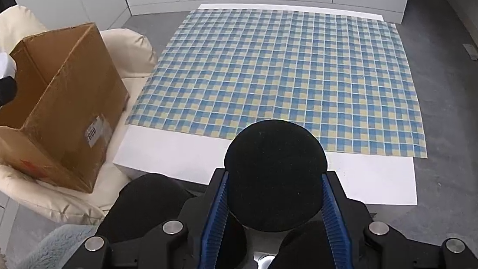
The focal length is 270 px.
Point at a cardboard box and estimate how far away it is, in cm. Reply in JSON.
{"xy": [53, 133], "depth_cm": 33.7}
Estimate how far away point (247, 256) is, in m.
0.753
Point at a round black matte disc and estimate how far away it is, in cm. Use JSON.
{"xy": [274, 160], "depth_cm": 12.1}
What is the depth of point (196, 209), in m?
0.087
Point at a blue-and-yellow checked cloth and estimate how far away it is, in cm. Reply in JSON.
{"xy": [231, 68], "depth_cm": 57.5}
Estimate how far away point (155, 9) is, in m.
1.605
